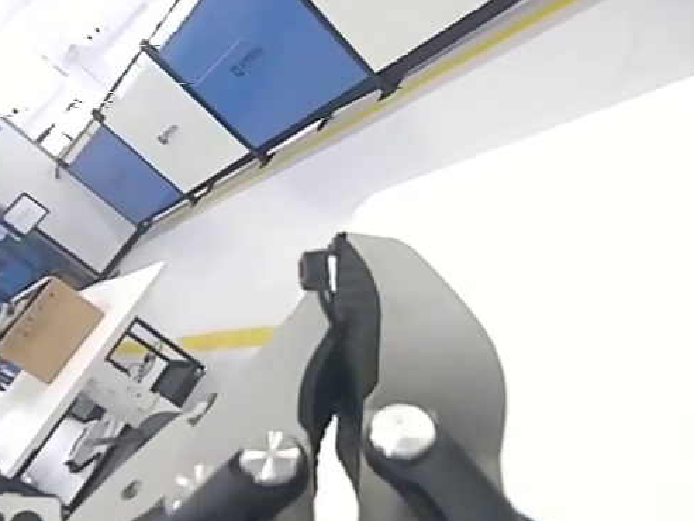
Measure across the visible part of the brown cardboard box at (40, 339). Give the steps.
True span ≈ 23.6 cm
Edge pixels: (20, 367), (77, 292)
Apparent span = √((77 - 20)² + (367 - 292)²) = 94 px
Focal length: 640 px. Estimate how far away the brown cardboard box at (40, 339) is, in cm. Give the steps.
Depth = focal length × true span / apparent span = 640 × 23.6 / 94 = 160.7 cm
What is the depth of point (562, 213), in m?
0.446
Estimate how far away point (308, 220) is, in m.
2.811
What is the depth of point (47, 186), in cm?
502.5
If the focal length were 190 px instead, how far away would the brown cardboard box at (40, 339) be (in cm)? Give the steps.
Depth = focal length × true span / apparent span = 190 × 23.6 / 94 = 47.7 cm
